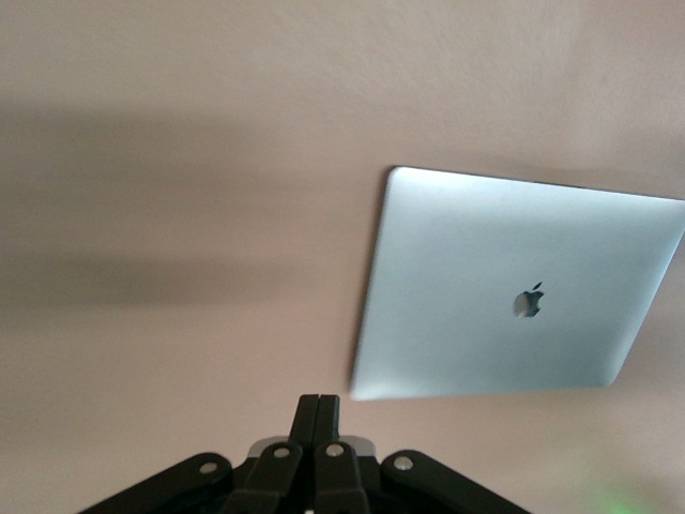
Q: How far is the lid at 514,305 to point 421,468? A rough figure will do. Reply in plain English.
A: I get 31cm.
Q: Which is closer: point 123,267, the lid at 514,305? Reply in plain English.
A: Point 123,267 is nearer the lens.
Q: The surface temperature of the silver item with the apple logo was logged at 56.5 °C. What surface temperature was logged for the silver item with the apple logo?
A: Its surface temperature was logged at 56.5 °C.
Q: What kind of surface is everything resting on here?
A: It's a plain, smooth beige or light tan surface.
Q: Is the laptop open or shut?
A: Shut
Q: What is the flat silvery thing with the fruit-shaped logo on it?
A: An Apple laptop
